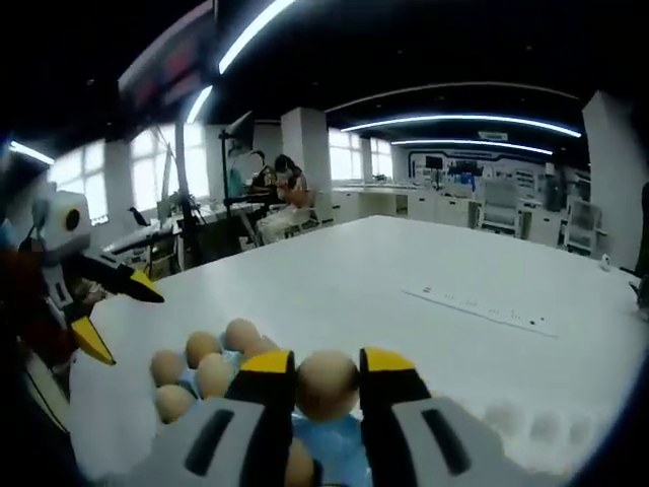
In this image, the depth of the surface at <360, 161> is roughly 590 cm.
Seen from the camera, the surface at <341, 363> lies at a depth of 10 cm.
The estimated distance from the surface at <360, 161> to the surface at <341, 363> is 647 cm.
